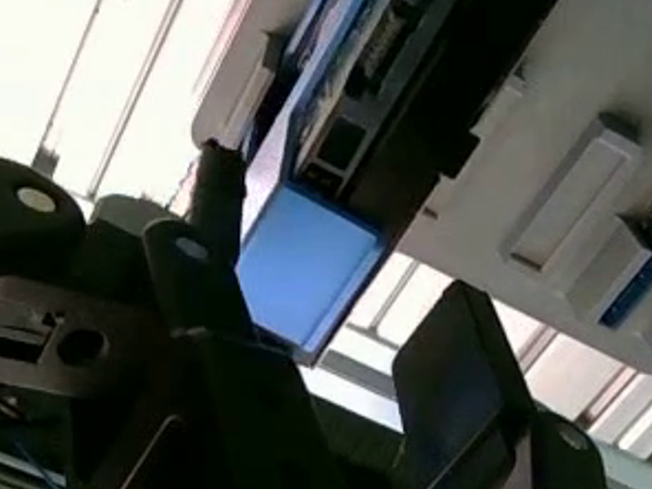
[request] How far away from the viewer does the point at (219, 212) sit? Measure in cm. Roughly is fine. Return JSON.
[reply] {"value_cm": 13}
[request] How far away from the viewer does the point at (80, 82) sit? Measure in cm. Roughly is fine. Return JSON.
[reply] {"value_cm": 30}
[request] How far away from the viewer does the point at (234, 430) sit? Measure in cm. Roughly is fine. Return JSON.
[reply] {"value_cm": 8}
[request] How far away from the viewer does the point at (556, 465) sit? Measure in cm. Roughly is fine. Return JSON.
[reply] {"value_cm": 11}
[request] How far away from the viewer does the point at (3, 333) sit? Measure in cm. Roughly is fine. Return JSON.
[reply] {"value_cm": 10}
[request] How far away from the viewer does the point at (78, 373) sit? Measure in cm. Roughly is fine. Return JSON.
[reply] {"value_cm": 10}
